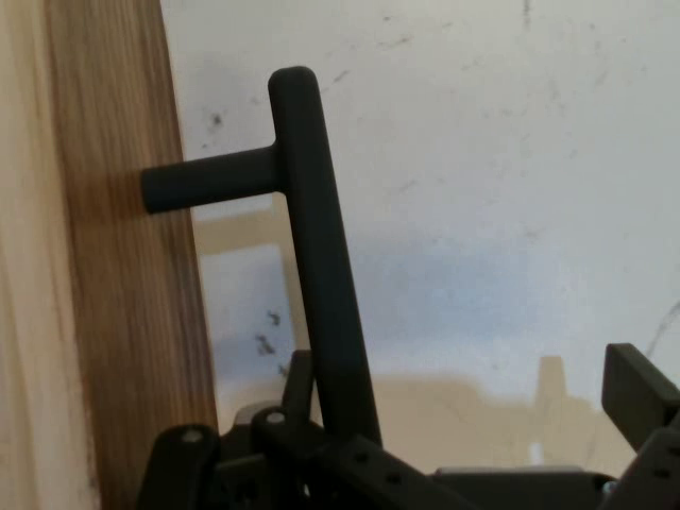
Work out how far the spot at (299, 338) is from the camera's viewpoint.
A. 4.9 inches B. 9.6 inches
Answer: B.
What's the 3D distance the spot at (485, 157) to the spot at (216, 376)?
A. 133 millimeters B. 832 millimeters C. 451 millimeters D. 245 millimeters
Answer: A.
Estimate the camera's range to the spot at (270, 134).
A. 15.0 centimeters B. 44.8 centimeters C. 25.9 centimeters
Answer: C.
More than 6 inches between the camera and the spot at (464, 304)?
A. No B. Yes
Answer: B.
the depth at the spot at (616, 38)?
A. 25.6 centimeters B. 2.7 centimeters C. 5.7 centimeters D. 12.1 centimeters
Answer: A.
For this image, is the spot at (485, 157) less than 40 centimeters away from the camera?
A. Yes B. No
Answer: A.
